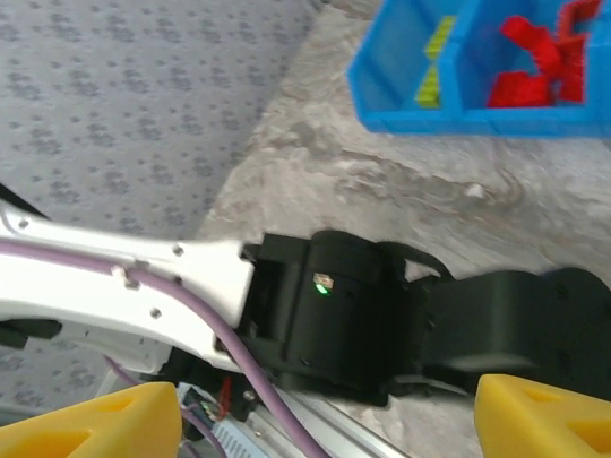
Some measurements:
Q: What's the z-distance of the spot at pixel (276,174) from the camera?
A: Approx. 79cm.
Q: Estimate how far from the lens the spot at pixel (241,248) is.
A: Approx. 23cm.
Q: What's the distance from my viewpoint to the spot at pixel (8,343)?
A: Approx. 30cm.
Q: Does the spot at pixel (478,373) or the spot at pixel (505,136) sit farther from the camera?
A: The spot at pixel (505,136).
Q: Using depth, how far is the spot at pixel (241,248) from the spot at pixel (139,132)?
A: Approx. 68cm.
